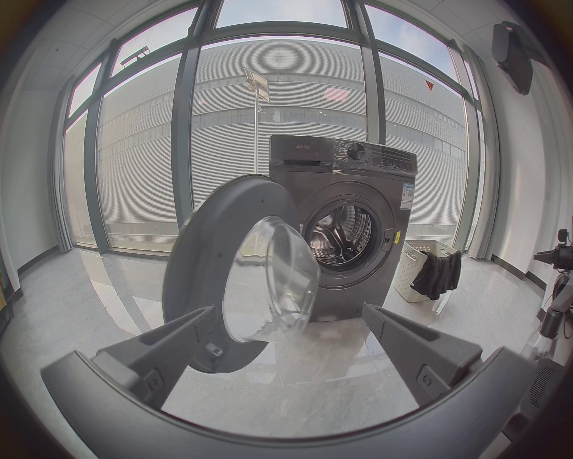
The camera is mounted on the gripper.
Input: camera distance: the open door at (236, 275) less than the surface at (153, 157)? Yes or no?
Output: yes
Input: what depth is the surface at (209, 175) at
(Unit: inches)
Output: approx. 43.9 inches
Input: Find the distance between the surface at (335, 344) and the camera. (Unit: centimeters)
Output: approx. 59.2 centimeters
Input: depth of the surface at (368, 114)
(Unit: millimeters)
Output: approx. 944 millimeters
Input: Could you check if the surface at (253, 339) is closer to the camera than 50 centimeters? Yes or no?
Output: yes
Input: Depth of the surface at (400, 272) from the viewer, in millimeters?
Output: approx. 879 millimeters
